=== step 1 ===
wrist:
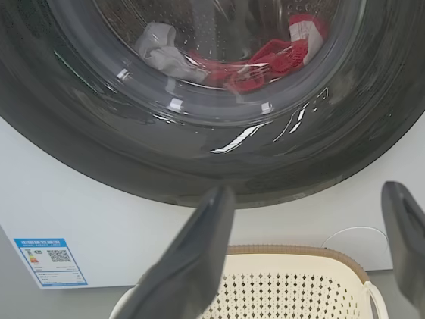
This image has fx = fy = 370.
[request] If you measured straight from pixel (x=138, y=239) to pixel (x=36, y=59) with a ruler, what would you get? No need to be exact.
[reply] approx. 28 cm
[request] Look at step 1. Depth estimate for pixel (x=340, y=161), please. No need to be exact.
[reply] approx. 40 cm
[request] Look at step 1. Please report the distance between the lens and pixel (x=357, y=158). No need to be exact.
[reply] approx. 39 cm
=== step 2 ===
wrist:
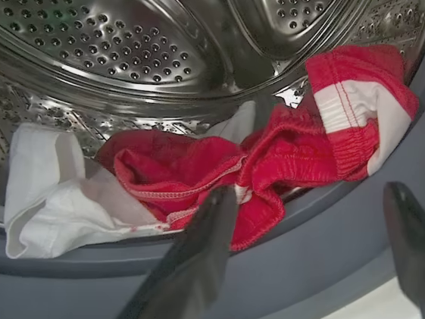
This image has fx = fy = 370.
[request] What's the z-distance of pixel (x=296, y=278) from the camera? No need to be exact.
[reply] approx. 18 cm
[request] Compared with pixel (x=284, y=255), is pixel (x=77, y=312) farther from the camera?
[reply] yes
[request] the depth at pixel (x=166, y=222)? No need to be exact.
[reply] approx. 24 cm
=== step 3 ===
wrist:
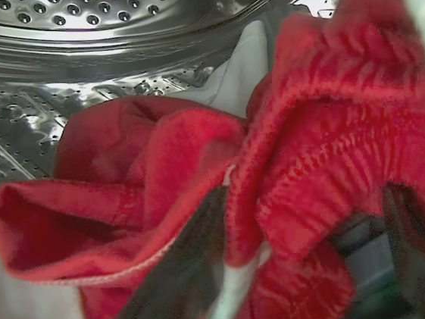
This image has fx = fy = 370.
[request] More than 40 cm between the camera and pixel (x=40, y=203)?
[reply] no
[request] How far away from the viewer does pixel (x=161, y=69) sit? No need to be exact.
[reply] approx. 37 cm
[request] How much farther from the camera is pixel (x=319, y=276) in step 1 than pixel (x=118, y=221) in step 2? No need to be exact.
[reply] 27 cm
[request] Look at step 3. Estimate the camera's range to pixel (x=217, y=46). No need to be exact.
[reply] approx. 36 cm
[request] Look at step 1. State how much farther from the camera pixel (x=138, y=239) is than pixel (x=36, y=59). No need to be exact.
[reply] approx. 16 cm
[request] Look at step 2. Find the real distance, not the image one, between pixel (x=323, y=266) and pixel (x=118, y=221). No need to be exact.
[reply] approx. 13 cm
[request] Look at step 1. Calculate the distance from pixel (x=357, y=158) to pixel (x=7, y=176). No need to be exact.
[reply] approx. 42 cm
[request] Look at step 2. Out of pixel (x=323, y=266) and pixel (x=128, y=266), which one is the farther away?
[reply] pixel (x=128, y=266)
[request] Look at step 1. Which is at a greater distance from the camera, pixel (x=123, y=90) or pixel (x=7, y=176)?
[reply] pixel (x=7, y=176)
